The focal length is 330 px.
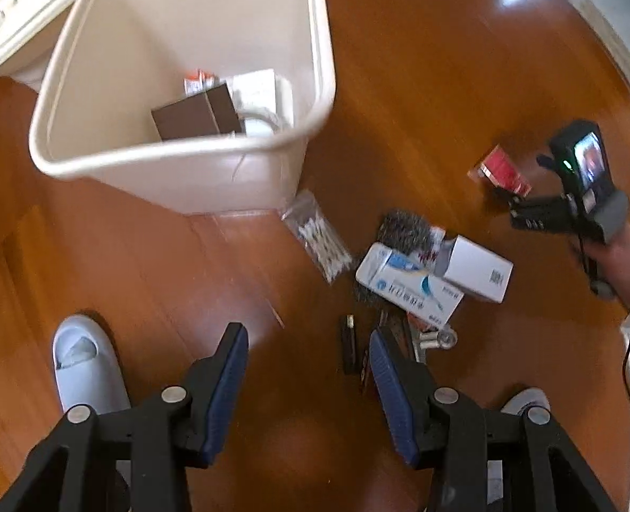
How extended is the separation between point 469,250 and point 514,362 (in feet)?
0.675

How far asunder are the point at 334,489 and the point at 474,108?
61.7 centimetres

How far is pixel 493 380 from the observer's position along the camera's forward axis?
412 mm

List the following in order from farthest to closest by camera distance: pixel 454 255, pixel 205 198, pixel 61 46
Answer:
1. pixel 454 255
2. pixel 205 198
3. pixel 61 46

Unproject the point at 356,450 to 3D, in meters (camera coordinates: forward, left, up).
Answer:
(0.392, -0.059, -0.268)

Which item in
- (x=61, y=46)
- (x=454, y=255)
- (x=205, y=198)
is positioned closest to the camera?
(x=61, y=46)

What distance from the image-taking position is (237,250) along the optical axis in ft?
1.318

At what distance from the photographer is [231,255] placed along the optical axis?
40.1cm

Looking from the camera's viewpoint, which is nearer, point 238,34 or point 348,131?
point 238,34

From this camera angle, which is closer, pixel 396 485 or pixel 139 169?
pixel 139 169

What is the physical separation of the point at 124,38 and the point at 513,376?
0.670 m

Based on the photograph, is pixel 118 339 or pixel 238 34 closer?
pixel 238 34

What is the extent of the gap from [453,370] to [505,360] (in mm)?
95

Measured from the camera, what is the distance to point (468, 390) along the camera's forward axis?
40.9 cm

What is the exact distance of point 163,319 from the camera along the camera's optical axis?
15.31 inches

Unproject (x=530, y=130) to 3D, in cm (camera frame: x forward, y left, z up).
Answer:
(45.0, -37.9, 21.5)

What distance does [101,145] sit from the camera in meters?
0.225

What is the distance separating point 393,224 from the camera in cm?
40.7

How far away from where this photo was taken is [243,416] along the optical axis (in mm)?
387

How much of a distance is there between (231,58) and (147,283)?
318mm

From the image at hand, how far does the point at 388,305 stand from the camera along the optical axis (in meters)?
0.407

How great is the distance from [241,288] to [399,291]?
193 mm

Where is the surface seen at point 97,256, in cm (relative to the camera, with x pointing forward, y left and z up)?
(38.9, 30.6, -0.2)
